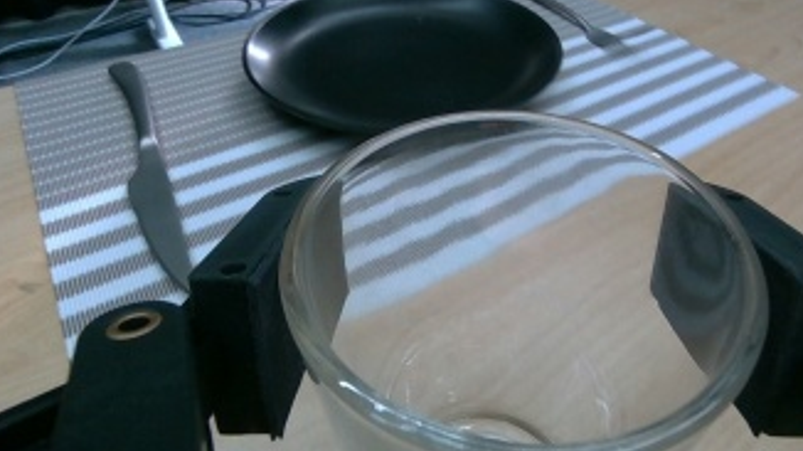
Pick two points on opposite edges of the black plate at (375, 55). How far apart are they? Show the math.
Actual span: about 20.4 cm
Edge pixels: (252, 79), (545, 24)
Span in the image = sqrt((545 - 252)^2 + (79 - 24)^2) = 298 px
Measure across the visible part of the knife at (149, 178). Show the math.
Actual span: about 2.0 cm
Edge pixels: (128, 184), (166, 174)
Span in the image = sqrt((166 - 128)^2 + (184 - 174)^2) = 39 px
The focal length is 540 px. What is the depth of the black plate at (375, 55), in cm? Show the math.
Depth = focal length * actual span / span in the image = 540 * 20.4 / 298 = 37.0 cm
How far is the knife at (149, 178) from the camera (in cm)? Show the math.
Depth = focal length * actual span / span in the image = 540 * 2.0 / 39 = 27.7 cm
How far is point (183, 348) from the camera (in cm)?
6.2
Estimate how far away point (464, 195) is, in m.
0.118
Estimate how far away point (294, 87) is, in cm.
34.4
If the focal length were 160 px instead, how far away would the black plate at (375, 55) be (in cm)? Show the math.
Depth = focal length * actual span / span in the image = 160 * 20.4 / 298 = 11.0 cm
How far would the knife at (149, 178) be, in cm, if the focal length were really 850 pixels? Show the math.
Depth = focal length * actual span / span in the image = 850 * 2.0 / 39 = 43.6 cm
